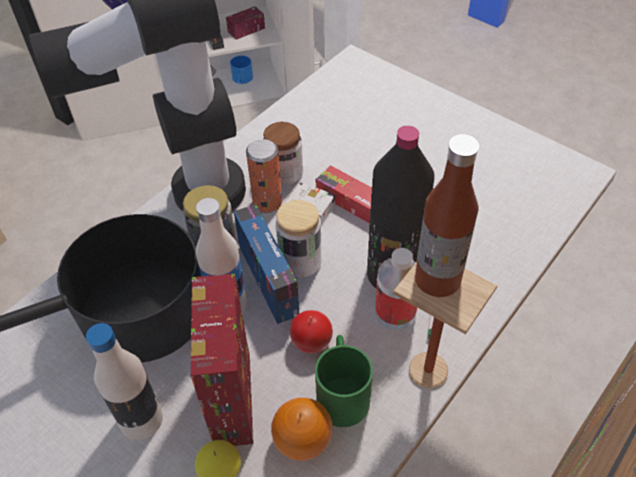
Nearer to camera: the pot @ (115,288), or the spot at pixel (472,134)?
pot @ (115,288)
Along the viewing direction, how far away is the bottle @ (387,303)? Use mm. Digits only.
1047
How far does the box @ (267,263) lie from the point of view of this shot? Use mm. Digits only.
1066
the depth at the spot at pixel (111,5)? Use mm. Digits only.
1310
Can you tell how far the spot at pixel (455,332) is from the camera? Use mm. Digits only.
1090
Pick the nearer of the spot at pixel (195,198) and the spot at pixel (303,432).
spot at pixel (303,432)
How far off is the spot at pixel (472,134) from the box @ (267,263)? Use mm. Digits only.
546
